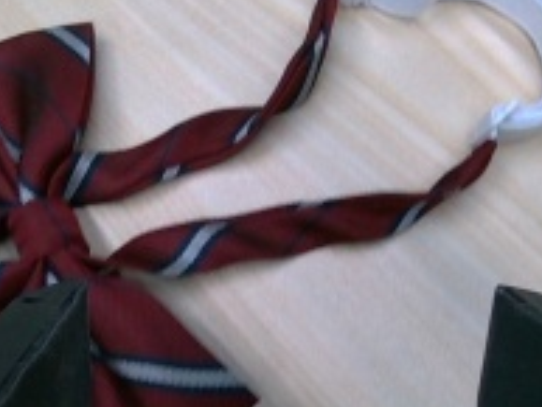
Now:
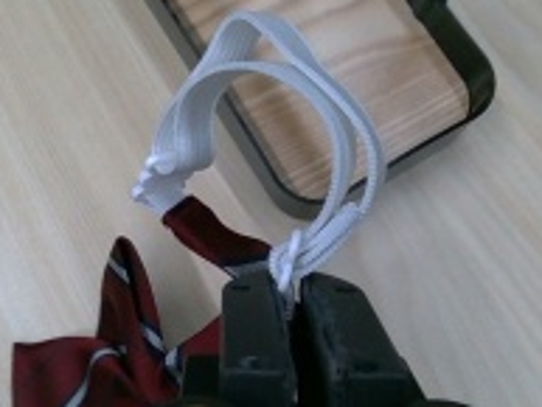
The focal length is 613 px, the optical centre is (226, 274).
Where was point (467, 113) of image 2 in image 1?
out of view
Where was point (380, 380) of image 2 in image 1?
on the gripper
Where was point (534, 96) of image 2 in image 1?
out of view
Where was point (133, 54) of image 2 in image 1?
out of view
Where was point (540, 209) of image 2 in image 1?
out of view
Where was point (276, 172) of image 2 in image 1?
out of view
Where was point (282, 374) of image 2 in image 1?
on the gripper
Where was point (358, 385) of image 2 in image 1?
on the gripper
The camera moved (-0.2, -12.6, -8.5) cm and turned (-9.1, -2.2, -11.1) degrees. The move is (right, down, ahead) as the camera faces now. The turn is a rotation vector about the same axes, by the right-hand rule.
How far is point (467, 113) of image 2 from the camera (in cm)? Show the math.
Same point in image 1: out of view, so can't triangulate
Estimated depth ~ 25.6 cm
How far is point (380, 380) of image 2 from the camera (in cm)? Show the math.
Same point in image 1: it moves with the camera, so can't triangulate
Estimated depth ~ 7.4 cm
